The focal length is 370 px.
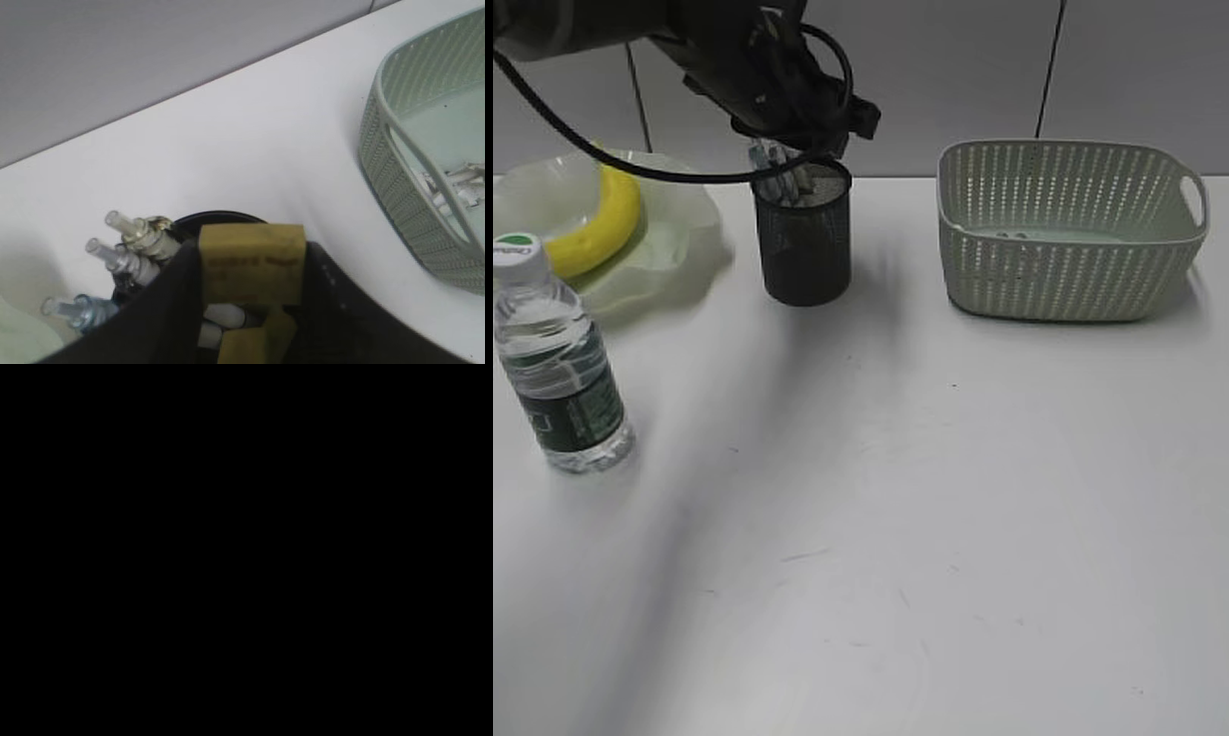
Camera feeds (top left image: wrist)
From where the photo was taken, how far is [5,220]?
0.858 feet

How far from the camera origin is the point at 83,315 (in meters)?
0.122

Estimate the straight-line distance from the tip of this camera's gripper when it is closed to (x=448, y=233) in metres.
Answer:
0.108

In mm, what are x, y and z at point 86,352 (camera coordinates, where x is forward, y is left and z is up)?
(63, 26, -31)

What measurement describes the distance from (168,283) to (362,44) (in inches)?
11.38

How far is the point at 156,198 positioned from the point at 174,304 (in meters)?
0.190

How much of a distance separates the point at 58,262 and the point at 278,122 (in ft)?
0.603

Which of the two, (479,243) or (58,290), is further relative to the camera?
(58,290)

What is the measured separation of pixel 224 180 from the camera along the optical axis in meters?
0.272

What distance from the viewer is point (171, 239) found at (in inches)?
5.69

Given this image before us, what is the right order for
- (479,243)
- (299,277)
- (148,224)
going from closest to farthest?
1. (299,277)
2. (148,224)
3. (479,243)

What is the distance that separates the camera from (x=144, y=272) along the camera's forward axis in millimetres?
136

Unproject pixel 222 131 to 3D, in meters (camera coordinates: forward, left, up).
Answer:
(0.287, 0.016, 0.028)

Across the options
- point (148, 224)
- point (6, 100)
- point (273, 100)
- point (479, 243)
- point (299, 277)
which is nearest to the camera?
point (299, 277)

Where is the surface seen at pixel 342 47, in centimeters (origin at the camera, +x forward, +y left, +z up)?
(31.7, -8.4, 10.1)

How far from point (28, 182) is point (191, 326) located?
0.733 feet

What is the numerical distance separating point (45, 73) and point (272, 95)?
0.527ft

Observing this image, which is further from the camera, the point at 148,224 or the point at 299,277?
the point at 148,224

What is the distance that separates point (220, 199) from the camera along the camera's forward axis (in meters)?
0.266

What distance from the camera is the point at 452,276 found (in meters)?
0.209

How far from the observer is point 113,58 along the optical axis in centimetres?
24.0

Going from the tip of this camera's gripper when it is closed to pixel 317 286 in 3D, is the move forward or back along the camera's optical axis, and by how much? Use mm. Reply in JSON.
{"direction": "back", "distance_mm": 24}

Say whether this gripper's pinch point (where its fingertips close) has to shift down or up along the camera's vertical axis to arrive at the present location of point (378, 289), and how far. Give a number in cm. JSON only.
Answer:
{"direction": "down", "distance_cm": 4.7}

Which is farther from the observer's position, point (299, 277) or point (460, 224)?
point (460, 224)

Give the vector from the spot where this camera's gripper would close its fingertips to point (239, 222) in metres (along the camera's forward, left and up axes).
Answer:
(0.043, 0.004, 0.008)

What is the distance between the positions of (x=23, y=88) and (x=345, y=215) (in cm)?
22.3

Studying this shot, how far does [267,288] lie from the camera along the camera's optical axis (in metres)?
0.112
